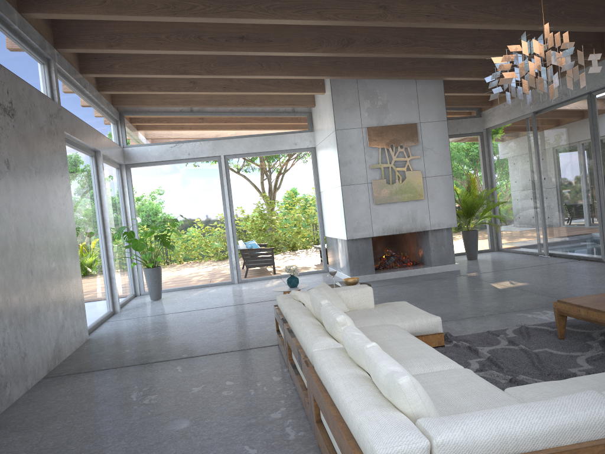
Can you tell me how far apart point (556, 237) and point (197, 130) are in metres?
7.32

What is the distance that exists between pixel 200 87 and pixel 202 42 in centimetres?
227

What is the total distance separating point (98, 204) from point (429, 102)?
5921mm

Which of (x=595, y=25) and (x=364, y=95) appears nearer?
(x=595, y=25)

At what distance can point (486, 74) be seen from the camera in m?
8.79

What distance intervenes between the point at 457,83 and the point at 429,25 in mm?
3875

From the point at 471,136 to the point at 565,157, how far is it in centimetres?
270

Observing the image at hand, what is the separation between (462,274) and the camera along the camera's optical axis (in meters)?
8.81

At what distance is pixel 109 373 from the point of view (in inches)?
196

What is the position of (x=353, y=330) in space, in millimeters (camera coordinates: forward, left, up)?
(2912, -281, -576)

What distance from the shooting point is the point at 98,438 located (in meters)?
3.42

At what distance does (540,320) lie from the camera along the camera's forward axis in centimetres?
524

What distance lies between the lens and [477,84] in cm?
992

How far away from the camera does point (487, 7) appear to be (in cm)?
630

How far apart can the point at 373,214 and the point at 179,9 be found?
480 cm

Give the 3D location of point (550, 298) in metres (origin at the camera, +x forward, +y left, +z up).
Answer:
(6.21, -2.95, -0.84)

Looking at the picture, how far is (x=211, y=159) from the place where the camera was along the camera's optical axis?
1085 cm

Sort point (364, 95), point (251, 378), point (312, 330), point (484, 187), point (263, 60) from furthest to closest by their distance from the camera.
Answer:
1. point (484, 187)
2. point (364, 95)
3. point (263, 60)
4. point (251, 378)
5. point (312, 330)

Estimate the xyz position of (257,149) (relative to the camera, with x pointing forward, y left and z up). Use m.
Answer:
(10.96, 0.95, 1.61)

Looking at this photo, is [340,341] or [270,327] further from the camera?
[270,327]

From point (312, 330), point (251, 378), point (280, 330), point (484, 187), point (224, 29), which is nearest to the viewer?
point (312, 330)

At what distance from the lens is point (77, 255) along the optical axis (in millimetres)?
6679

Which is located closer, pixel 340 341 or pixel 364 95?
pixel 340 341
